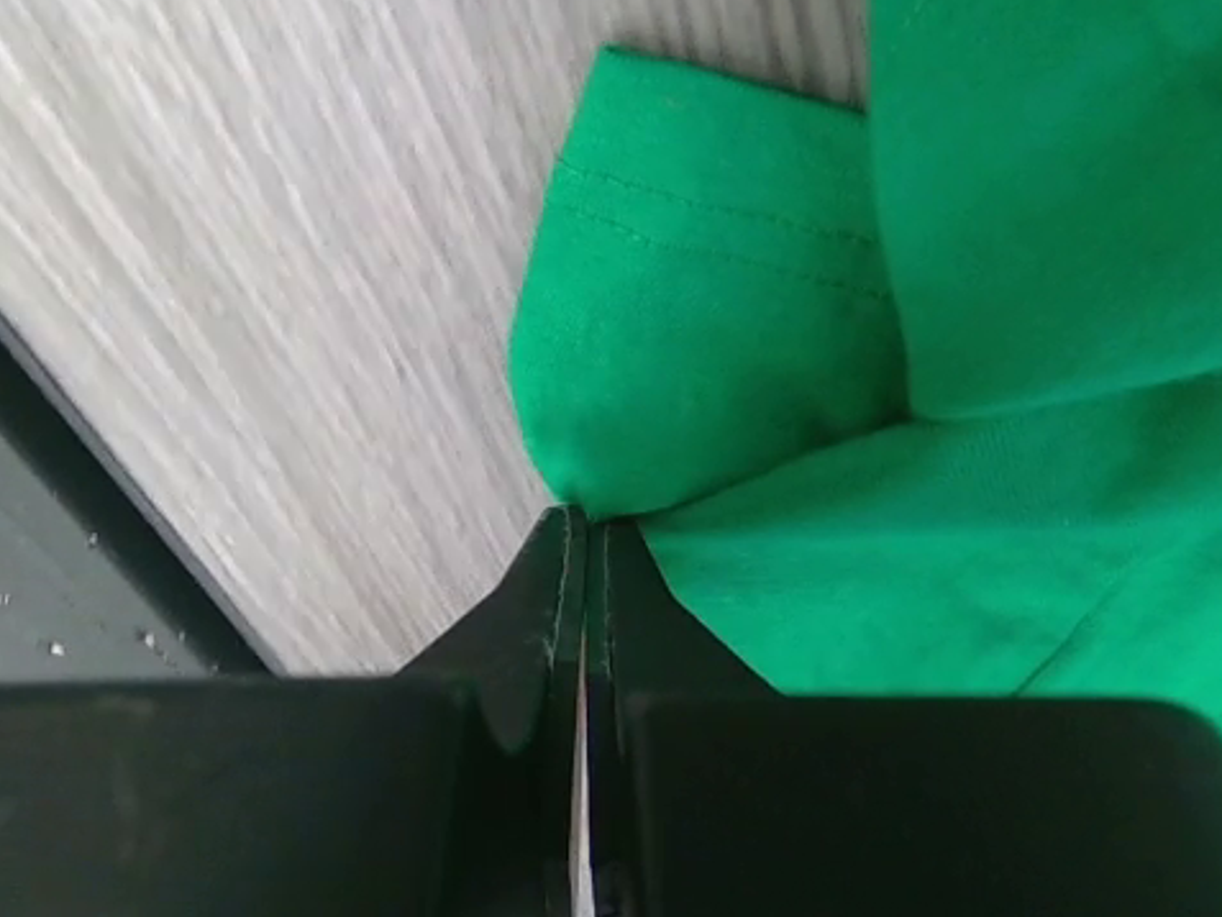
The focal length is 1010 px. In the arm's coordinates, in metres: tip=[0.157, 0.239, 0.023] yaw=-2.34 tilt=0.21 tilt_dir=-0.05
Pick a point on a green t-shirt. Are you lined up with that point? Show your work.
Green t-shirt: pixel (1005, 382)
Where the gripper would land: (589, 530)
Offset right in the picture: about 0.053 m
Offset up in the picture: about 0.033 m
Picture right, in the arm's axes = (cos(yaw), sin(yaw)) = (cos(-2.34), sin(-2.34)) = (-0.696, -0.718)
Picture up, in the arm's axes = (-sin(yaw), cos(yaw)) = (0.718, -0.696)
Move = offset right * picture right + offset up * picture up = 0.053 * (-0.696, -0.718) + 0.033 * (0.718, -0.696) = (-0.013, -0.061) m
New position = tip + move = (0.157, 0.239) + (-0.013, -0.061) = (0.144, 0.178) m
Length of the move = sqrt((-0.013)^2 + (-0.061)^2) = 0.062 m
Lined up (within 0.02 m)? 0.062 >= 0.02, so no
